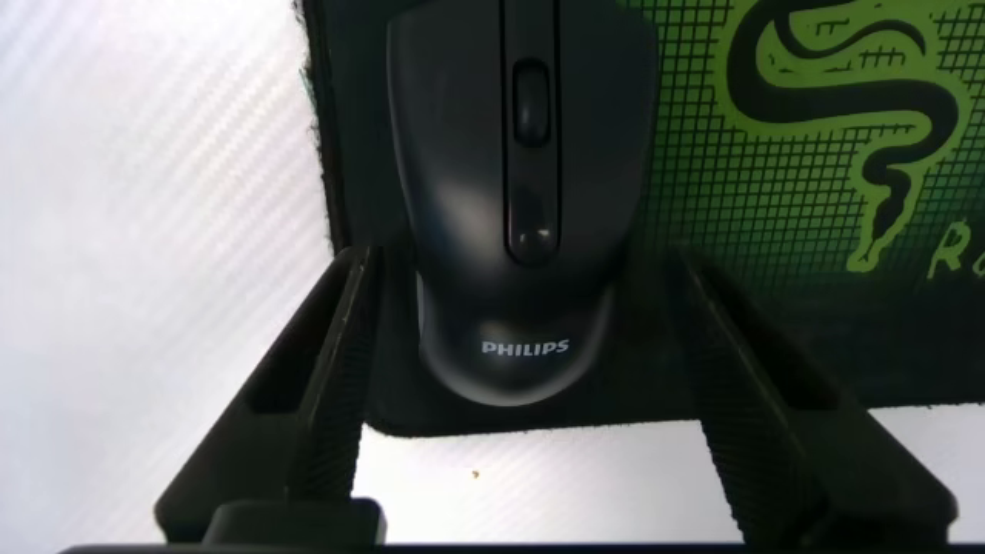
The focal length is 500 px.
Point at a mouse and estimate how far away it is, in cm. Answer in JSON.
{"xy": [520, 76], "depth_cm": 9.6}
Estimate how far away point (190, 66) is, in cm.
11.9
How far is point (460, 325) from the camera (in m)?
0.112
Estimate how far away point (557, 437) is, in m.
0.172
